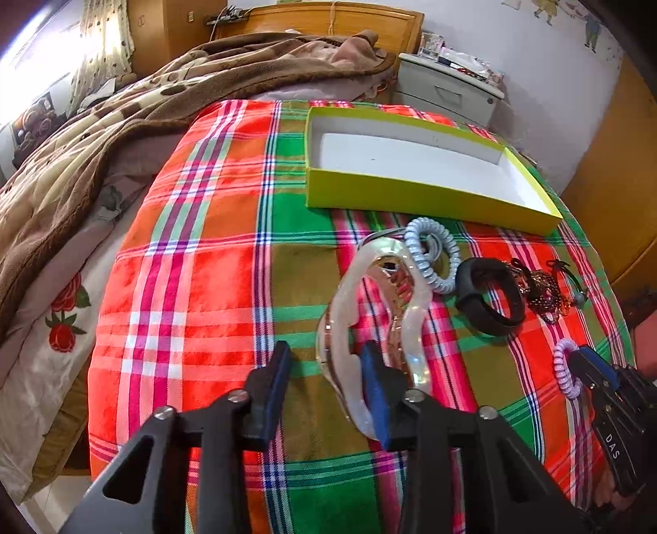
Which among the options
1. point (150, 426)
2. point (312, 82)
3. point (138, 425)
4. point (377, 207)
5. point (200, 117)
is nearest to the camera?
point (150, 426)

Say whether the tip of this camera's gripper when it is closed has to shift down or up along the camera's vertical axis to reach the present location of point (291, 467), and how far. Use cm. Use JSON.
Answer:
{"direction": "down", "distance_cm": 5.1}

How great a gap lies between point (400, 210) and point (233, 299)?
13.7 centimetres

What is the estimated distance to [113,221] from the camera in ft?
0.966

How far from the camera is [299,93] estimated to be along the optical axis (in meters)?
0.456

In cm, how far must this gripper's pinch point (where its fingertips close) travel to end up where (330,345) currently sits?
2.2

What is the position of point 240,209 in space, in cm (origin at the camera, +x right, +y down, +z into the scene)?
(-6.4, -5.5, 17.8)

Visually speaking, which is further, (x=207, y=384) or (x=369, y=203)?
(x=369, y=203)

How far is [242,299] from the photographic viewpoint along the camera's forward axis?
138 millimetres

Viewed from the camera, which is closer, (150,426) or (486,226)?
(150,426)

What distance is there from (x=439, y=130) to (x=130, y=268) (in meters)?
0.355

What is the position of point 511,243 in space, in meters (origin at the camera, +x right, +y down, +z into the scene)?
(0.175, -0.037, 0.188)

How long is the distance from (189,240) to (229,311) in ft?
0.218

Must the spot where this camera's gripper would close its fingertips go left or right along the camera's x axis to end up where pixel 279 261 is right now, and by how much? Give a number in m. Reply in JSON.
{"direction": "left", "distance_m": 0.028}

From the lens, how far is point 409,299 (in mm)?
120

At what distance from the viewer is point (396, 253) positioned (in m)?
0.121

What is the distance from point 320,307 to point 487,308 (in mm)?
98

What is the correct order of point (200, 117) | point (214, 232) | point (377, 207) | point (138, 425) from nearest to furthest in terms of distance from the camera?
point (138, 425), point (214, 232), point (377, 207), point (200, 117)

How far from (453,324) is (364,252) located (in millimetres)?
77

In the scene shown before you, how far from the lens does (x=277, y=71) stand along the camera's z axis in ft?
1.447

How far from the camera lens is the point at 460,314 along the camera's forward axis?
146mm

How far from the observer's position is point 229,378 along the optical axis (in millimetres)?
115

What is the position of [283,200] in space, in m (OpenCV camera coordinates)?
(-0.032, -0.063, 0.187)

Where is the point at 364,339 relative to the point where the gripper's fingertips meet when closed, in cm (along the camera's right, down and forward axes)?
(2.1, -0.4, 0.3)

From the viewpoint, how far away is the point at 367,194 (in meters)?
0.172

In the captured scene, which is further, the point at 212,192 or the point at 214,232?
the point at 212,192

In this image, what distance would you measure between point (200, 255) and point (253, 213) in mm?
51
